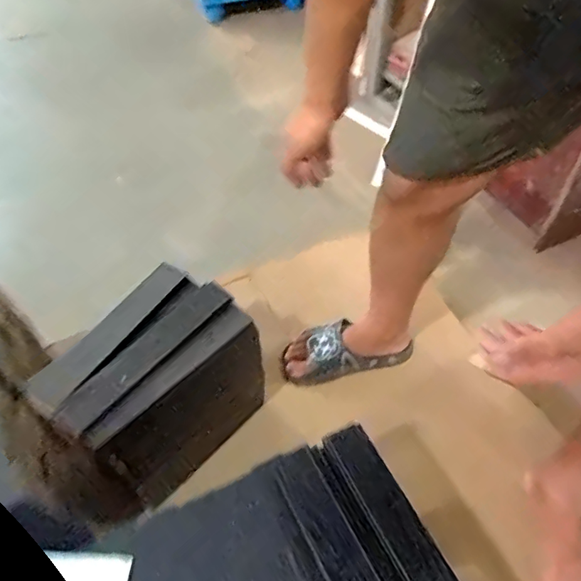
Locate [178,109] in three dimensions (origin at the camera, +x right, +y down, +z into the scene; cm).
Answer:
(-49.8, -80.5, 220.0)

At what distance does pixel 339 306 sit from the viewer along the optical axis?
48.51 inches

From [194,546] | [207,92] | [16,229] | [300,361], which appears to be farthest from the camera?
[207,92]

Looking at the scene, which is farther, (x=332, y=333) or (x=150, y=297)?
(x=332, y=333)

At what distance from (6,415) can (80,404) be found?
0.510 ft

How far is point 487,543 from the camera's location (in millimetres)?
870

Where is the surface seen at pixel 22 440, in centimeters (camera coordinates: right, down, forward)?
(-39.2, 22.0, 72.4)

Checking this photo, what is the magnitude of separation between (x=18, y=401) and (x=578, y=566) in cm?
93.7

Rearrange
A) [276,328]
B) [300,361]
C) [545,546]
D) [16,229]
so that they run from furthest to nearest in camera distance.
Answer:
[16,229] > [276,328] > [300,361] > [545,546]

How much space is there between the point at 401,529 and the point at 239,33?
2553 millimetres

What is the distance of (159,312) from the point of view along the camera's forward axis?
764 millimetres

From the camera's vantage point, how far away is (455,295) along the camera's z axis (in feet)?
4.739

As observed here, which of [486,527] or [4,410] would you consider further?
[486,527]

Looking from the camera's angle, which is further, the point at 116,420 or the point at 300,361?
the point at 300,361

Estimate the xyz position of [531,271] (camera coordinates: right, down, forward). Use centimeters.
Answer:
(70.8, -5.4, 145.6)

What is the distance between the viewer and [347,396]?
110.6 centimetres

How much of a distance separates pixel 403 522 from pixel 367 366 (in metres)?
0.478

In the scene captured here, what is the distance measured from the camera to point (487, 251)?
4.850 feet

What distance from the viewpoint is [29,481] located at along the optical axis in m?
0.710

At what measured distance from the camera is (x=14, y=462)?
0.714 meters

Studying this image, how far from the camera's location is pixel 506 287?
1442 mm

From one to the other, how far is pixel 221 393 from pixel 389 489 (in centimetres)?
32.7

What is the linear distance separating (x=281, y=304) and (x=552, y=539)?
0.727 meters
